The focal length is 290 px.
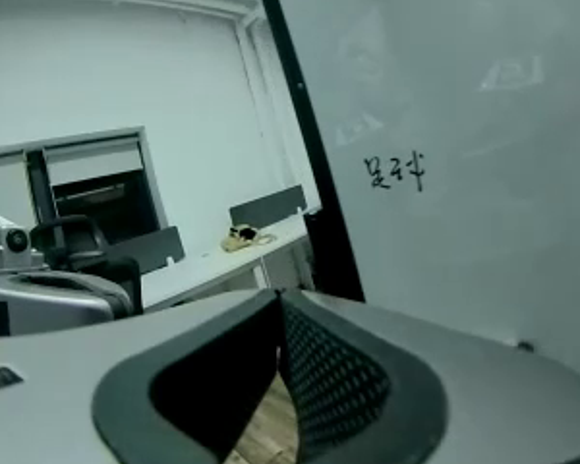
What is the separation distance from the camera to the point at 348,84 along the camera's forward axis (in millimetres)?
209

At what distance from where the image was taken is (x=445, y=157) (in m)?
0.185

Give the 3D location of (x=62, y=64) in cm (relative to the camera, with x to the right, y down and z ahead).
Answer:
(-166.1, -109.3, 154.0)

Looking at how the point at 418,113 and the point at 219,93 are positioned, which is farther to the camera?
the point at 219,93

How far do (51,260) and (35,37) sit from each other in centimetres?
176.8

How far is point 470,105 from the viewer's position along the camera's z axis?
0.159 meters

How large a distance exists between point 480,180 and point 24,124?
7.808 ft

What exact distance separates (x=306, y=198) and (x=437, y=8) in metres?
2.681

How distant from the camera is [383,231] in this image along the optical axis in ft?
0.794

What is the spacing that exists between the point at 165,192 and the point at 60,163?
79.2 cm

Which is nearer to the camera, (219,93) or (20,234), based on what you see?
(20,234)

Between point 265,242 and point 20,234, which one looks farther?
point 265,242

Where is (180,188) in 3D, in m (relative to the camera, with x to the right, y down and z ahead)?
(-0.853, -0.314, 2.192)

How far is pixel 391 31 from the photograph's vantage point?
169mm

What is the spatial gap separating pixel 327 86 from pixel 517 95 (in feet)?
0.474

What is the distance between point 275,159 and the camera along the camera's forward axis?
2.732 meters

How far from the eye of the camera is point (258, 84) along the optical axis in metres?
2.571

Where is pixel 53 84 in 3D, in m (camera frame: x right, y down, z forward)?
(-1.686, -0.928, 1.527)

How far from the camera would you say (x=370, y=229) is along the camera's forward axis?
9.86 inches

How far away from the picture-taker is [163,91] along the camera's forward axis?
2045 millimetres

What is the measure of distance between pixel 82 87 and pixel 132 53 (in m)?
0.500
